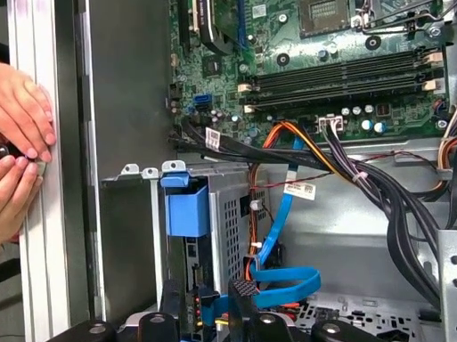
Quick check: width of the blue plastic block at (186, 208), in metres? The span of the blue plastic block at (186, 208) from edge to edge is 0.027 meters.
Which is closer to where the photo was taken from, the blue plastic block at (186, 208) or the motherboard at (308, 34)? Comparing the blue plastic block at (186, 208) and the motherboard at (308, 34), the smaller distance from the camera belongs to the blue plastic block.
